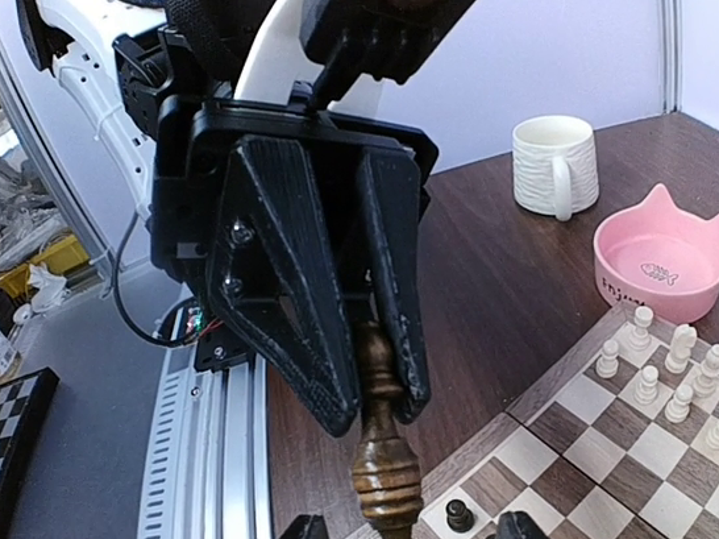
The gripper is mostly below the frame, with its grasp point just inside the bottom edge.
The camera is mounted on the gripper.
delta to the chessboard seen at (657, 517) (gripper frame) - Right 14.1 centimeters; down 11.0 centimeters; forward 7.5 centimeters.
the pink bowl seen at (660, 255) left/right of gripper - Right.
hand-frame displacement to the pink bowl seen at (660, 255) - Right 24.0 centimeters; down 2.8 centimeters; forward 30.1 centimeters.
